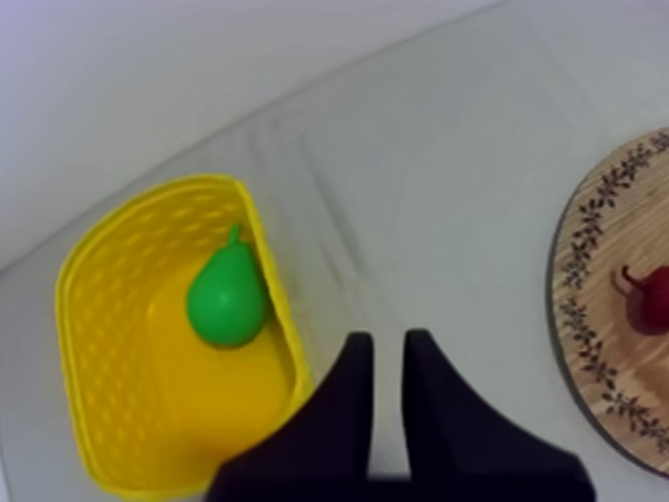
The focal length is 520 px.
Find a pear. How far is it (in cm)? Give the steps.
Location: (226, 299)
Endpoints: (202, 269), (269, 317)
Size in the image = √((269 - 202)² + (317 - 269)²) = 82 px
Real size ≈ 6.6 cm
Distance from the camera = focal length × real size / size in the image = 520 × 6.6 / 82 = 41.9 cm
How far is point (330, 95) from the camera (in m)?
0.526
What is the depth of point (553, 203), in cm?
44.0
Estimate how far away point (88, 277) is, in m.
0.375
